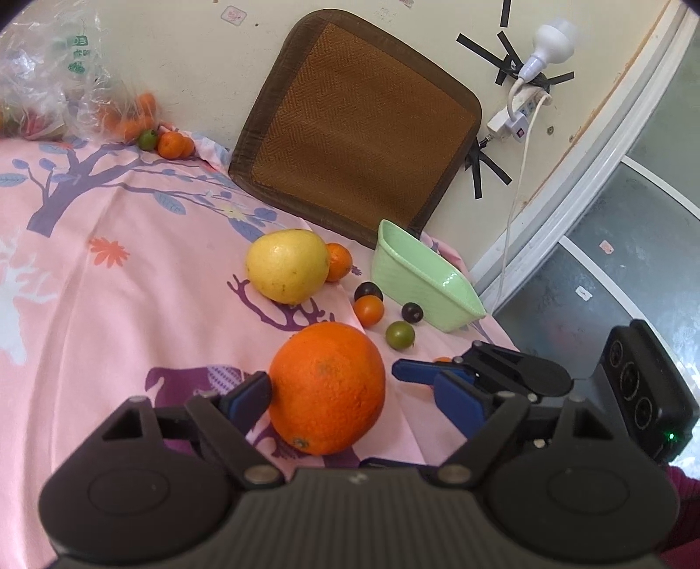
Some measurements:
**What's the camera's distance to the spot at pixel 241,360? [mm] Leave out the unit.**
191

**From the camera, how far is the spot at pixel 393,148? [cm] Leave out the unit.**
51.6

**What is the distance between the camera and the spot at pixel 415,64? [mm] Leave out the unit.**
420

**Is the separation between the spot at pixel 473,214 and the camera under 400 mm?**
no

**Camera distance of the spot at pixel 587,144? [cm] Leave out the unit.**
60.3

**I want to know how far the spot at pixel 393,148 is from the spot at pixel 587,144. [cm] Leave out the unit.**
54.4

